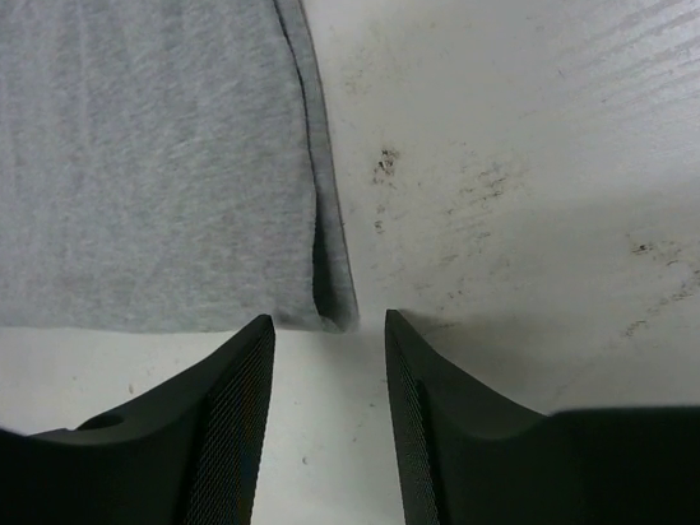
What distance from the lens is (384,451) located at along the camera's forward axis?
163 mm

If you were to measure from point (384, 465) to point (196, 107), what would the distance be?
0.474 ft

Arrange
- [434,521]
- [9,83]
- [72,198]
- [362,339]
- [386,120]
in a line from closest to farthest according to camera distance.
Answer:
[434,521] < [386,120] < [362,339] < [72,198] < [9,83]

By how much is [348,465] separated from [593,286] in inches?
4.12

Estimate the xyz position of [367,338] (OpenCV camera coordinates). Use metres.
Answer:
(0.006, 0.024, 0.158)

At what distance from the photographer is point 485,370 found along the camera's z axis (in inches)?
5.34

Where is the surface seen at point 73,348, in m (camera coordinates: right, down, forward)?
(-0.167, 0.052, 0.299)

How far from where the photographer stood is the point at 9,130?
0.977ft

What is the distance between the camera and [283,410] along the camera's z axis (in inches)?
7.48

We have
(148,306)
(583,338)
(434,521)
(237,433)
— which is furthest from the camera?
(148,306)

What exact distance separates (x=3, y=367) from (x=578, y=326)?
16.98 inches

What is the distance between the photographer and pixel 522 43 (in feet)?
0.374

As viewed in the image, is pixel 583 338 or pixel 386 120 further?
pixel 386 120

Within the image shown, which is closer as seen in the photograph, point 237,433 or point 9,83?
point 237,433

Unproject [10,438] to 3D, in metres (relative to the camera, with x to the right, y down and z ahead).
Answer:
(-0.026, 0.014, 0.038)

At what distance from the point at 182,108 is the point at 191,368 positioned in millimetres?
126

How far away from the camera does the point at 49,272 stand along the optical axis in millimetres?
299

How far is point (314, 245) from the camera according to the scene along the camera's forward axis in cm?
16.4

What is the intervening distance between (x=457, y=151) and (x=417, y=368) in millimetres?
59

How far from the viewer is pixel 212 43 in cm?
17.6

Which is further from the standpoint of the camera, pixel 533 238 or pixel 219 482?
pixel 533 238

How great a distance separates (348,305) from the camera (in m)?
0.160

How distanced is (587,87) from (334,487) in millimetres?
151
